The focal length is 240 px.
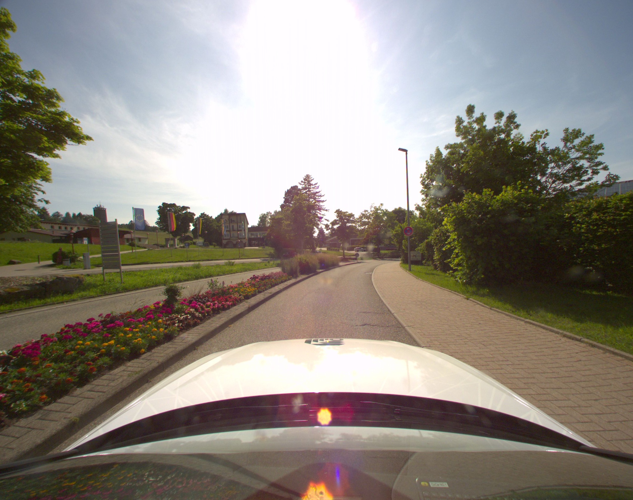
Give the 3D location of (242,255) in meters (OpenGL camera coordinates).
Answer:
(-16.77, -1.42, -50.73)

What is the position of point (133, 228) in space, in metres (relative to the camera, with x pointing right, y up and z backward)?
(-26.27, 2.82, -33.25)

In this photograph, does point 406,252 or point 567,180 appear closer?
point 567,180

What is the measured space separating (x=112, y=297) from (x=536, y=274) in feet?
49.5

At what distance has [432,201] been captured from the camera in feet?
45.4

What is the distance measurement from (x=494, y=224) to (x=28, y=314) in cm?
1321

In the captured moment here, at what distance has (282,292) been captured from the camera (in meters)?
9.01

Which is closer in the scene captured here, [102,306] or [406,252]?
[102,306]

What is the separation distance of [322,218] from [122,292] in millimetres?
60643

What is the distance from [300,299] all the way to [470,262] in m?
5.34

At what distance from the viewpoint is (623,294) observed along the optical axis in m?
5.44

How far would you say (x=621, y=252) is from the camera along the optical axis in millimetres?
5533

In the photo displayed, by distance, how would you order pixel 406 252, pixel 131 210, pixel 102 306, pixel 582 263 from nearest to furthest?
pixel 582 263
pixel 102 306
pixel 406 252
pixel 131 210

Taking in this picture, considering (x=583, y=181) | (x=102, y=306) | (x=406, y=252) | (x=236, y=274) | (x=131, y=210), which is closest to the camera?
(x=102, y=306)

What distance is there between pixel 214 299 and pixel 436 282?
7.82 m

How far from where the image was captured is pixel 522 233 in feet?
22.2

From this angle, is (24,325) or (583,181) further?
(583,181)

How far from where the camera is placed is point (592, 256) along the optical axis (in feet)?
19.9

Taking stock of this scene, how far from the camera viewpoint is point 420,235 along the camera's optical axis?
22221mm

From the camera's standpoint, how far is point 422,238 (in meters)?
21.8

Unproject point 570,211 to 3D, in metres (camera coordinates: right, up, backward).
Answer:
(7.03, 1.04, -6.66)

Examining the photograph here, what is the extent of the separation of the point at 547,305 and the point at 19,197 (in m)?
16.7

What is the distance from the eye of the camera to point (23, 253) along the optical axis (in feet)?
93.9
